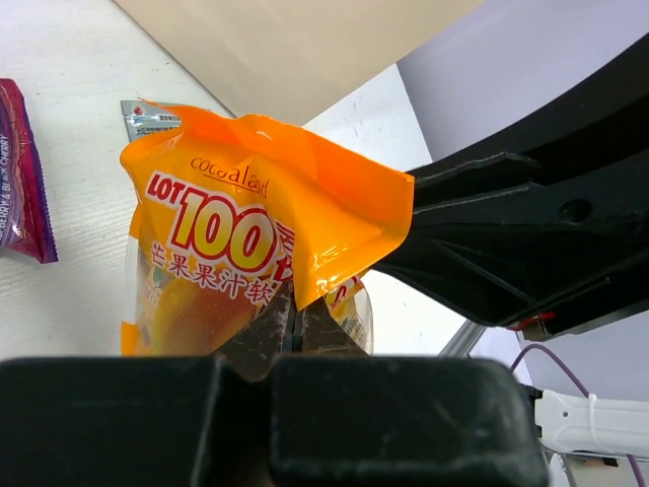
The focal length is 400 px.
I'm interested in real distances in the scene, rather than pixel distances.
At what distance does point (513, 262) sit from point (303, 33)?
276mm

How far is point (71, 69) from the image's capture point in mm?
334

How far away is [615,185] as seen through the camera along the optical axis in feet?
0.370

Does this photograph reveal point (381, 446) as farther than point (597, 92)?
No

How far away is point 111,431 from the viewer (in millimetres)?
31

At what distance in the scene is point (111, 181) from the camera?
341 millimetres

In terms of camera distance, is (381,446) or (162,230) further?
(162,230)

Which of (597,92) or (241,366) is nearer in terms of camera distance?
(241,366)

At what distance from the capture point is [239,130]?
0.148 meters

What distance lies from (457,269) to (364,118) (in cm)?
49.5

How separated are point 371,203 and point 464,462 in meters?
0.105

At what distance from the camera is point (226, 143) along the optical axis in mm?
152

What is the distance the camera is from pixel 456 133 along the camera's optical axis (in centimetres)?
73.3

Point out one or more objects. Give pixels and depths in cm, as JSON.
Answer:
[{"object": "silver sachet", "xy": [148, 120], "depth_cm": 36.8}, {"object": "purple packet", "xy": [20, 172], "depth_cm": 27.0}]

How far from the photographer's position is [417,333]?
60.0 centimetres

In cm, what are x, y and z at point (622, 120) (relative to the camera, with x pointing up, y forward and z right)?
(3.9, 12.2, 9.5)

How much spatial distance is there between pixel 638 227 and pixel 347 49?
11.02 inches

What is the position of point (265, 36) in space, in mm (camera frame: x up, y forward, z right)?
(185, 347, -45)
